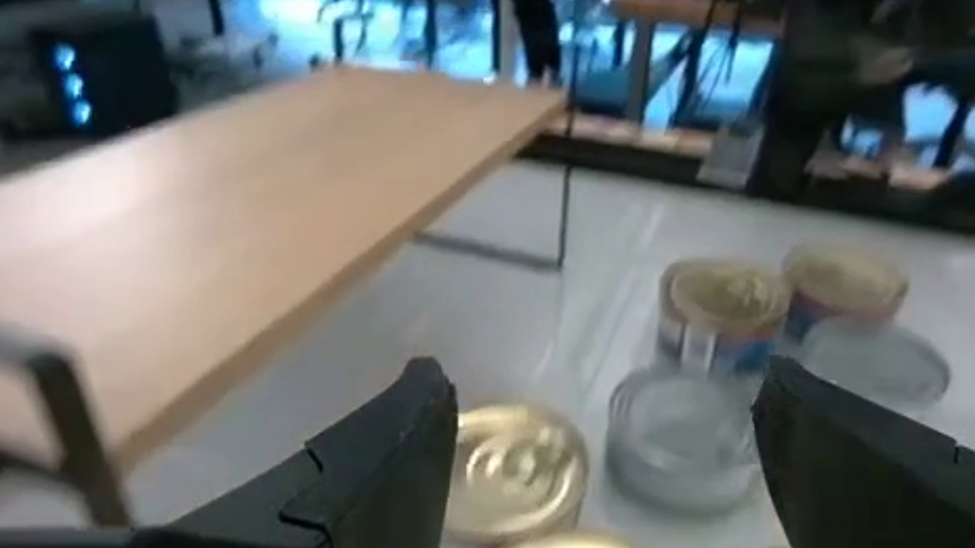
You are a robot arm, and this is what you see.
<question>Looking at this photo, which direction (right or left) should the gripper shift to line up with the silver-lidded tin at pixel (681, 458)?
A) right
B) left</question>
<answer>A) right</answer>
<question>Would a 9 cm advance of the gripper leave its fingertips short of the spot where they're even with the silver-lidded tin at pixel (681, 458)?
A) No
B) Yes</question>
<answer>B) Yes</answer>
